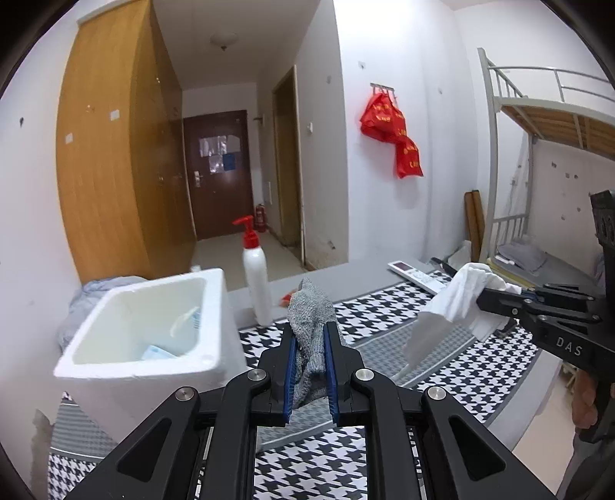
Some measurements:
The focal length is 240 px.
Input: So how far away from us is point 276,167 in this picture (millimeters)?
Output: 2715 mm
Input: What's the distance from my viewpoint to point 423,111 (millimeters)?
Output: 1363 mm
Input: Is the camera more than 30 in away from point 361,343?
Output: no
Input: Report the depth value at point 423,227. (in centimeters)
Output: 176.1 cm
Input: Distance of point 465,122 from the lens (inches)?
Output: 61.2 in
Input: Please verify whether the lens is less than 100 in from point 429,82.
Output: yes
